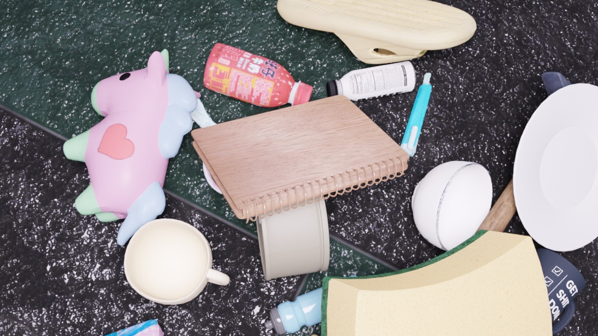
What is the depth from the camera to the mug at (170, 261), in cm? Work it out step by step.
Edges: (126, 277), (229, 277)
Physical span across the view ≈ 12.4 cm
Span in pixels = 229 − 126 = 103 px
Focal length ≈ 560 px
Distance = focal length × physical span / span in pixels = 560 × 12.4 / 103 = 67.4 cm
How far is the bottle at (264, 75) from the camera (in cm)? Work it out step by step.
Edges: (206, 64), (310, 98)
Physical span across the view ≈ 14.4 cm
Span in pixels = √((310 − 206)² + (98 − 64)²) = 109 px
Distance = focal length × physical span / span in pixels = 560 × 14.4 / 109 = 74.0 cm
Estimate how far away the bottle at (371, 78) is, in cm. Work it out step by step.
Edges: (326, 90), (415, 75)
Physical span across the view ≈ 12.0 cm
Span in pixels = √((415 − 326)² + (90 − 75)²) = 90 px
Distance = focal length × physical span / span in pixels = 560 × 12.0 / 90 = 74.7 cm
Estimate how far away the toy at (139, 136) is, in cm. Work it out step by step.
Edges: (167, 51), (81, 214)
Physical span across the view ≈ 22.5 cm
Span in pixels = √((167 − 81)² + (214 − 51)²) = 184 px
Distance = focal length × physical span / span in pixels = 560 × 22.5 / 184 = 68.5 cm
